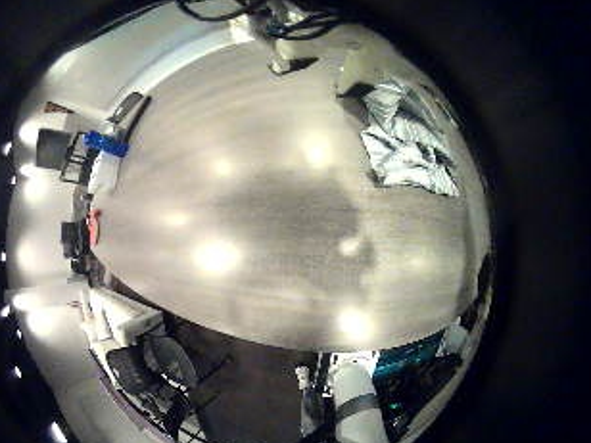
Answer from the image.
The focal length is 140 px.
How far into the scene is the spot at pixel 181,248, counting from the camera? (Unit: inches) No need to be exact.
9 inches
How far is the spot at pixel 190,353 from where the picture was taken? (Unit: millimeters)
811 millimeters
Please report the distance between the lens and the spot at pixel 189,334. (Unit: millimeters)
856 millimeters
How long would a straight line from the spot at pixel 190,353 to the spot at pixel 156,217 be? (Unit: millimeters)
1667 millimeters
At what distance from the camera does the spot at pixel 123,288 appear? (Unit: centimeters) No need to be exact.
84 centimeters
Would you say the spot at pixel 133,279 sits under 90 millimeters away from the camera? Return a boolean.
false
